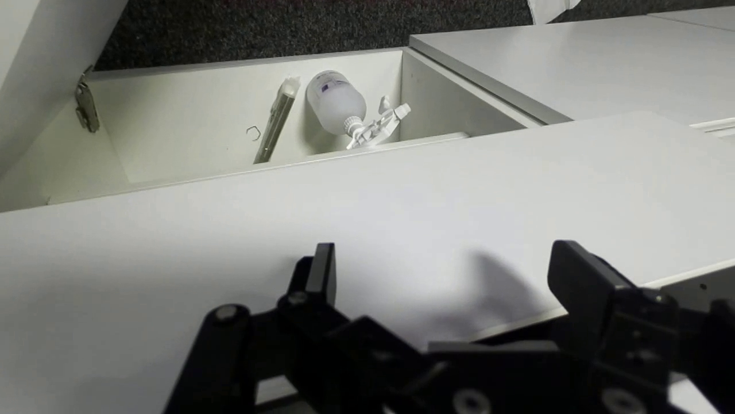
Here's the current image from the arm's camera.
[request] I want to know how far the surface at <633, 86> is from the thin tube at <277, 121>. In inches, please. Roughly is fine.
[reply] 23 inches.
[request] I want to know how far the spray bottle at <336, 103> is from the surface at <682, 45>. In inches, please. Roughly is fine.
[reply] 24 inches.
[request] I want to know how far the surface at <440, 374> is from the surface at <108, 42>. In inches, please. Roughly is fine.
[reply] 36 inches.
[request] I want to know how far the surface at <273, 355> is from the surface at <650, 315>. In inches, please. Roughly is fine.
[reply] 4 inches.
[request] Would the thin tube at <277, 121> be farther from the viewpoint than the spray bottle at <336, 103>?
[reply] Yep.
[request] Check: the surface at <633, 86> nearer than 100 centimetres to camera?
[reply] Yep.
